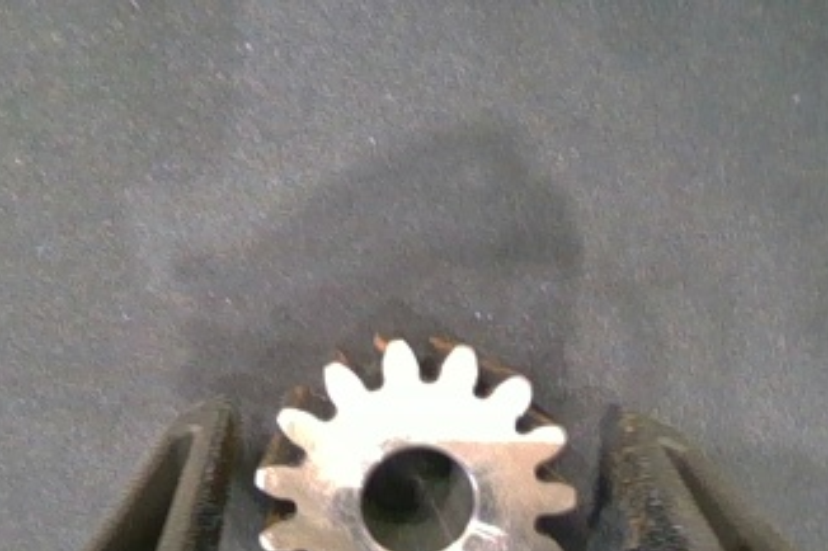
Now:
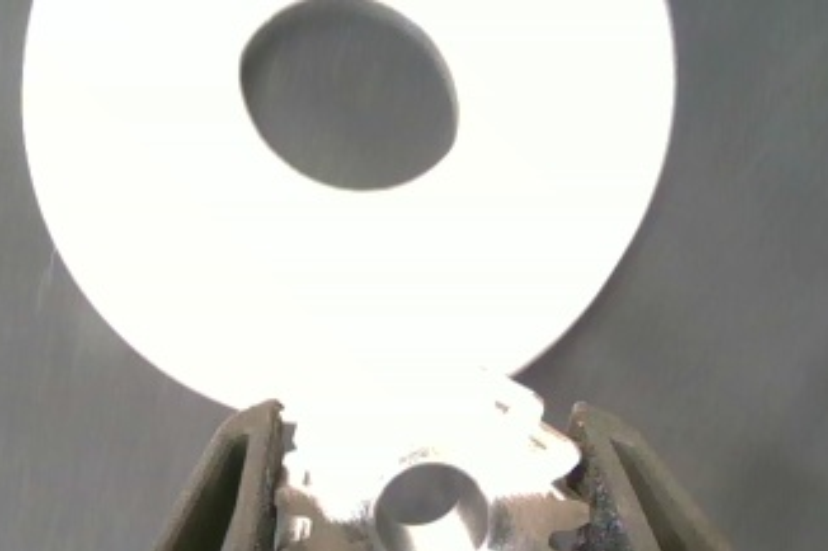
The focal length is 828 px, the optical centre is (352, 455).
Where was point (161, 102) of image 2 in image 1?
out of view
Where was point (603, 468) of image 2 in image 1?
on the gripper
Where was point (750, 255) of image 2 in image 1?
out of view
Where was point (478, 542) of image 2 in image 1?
moved
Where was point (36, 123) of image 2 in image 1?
out of view
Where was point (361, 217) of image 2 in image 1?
out of view
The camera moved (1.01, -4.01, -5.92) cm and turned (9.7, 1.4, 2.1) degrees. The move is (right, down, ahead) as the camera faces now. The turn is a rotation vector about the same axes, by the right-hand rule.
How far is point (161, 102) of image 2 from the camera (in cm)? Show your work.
Match in image 1: out of view, so can't triangulate
Depth by eye ~ 17.7 cm
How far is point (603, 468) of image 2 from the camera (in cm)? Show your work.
Match in image 1: it moves with the camera, so can't triangulate
Depth by eye ~ 10.5 cm
